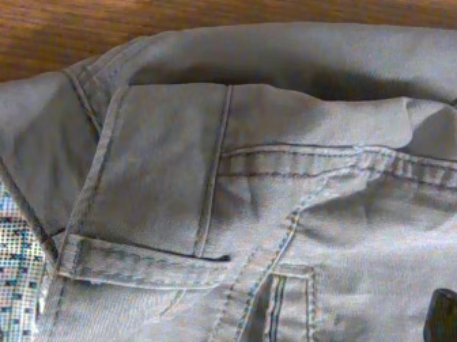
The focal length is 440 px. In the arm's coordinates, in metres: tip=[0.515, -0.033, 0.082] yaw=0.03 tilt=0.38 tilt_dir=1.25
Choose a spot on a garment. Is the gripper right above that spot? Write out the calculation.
Garment: pixel (267, 177)
Going straight down, the gripper lands at: (193, 250)
Gap right in the image ≈ 0.025 m
Gap up in the image ≈ 0.023 m
Image right, in the arm's axes = (cos(yaw), sin(yaw)) = (cos(0.03), sin(0.03)) = (1.000, 0.030)
Image up, in the arm's axes = (-sin(yaw), cos(yaw)) = (-0.030, 1.000)
Move = gap right × image right + gap up × image up = 0.025 × (1.000, 0.030) + 0.023 × (-0.030, 1.000) = (0.024, 0.024) m
Target = tip + move = (0.515, -0.033) + (0.024, 0.024) = (0.539, -0.009) m
Length of the move = √(0.024² + 0.024²) = 0.034 m
Lined up (within 0.02 m)? 0.034 ≥ 0.02, so no
